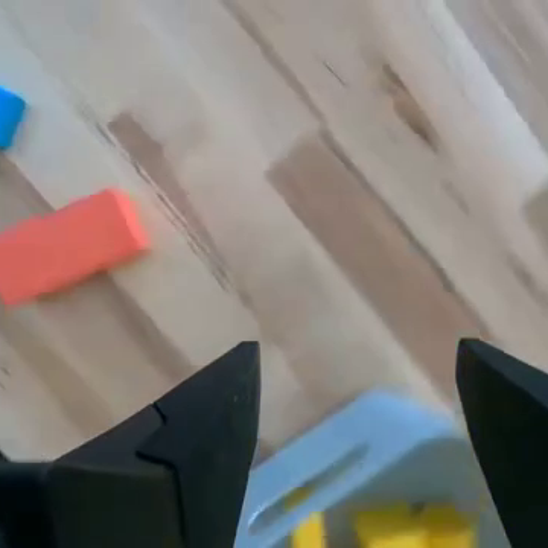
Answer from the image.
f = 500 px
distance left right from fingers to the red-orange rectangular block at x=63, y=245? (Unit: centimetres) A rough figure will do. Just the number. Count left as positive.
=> +12
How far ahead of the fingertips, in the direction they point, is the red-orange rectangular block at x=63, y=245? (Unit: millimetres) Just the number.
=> 101
